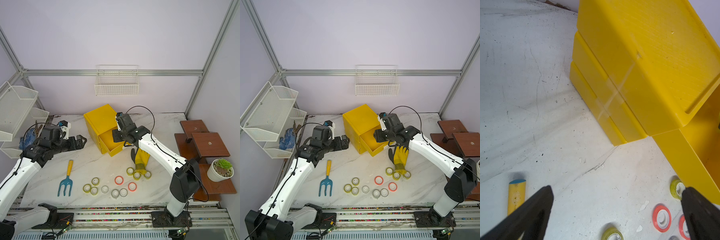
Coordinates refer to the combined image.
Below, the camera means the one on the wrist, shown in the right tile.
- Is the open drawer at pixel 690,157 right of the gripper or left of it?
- right
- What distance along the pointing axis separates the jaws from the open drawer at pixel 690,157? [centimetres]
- 7.5 cm
